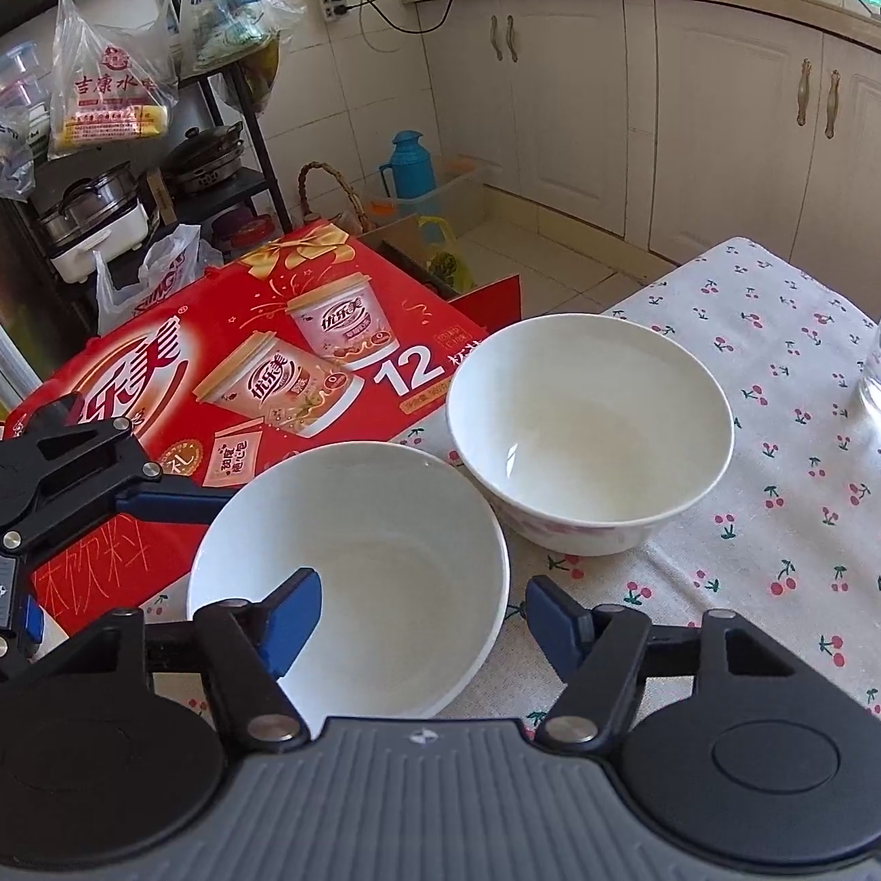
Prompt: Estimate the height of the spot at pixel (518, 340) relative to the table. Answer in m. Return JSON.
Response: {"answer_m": 0.050}

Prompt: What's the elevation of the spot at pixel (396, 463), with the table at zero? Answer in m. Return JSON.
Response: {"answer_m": 0.048}

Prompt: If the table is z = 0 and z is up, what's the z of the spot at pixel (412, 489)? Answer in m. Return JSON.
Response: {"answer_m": 0.043}

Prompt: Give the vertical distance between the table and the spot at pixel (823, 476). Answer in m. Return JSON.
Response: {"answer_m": 0.000}

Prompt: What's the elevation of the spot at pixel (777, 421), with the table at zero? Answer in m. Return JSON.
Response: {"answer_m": 0.000}

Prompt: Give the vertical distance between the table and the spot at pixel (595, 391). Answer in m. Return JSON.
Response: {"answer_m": 0.026}

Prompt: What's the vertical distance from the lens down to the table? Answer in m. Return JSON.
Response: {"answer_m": 0.191}

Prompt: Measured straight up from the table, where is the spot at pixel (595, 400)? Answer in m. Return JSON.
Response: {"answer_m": 0.022}

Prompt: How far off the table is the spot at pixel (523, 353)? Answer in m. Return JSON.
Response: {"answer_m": 0.045}

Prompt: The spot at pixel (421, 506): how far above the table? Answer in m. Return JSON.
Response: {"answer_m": 0.040}

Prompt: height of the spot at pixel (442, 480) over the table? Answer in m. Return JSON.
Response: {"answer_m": 0.050}

